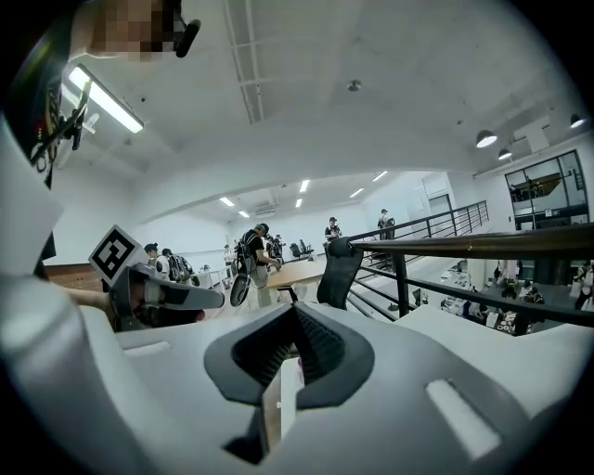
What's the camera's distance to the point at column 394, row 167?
Approximately 251 cm.

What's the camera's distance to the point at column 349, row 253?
Approximately 111 cm.

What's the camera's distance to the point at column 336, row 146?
Approximately 234 cm.

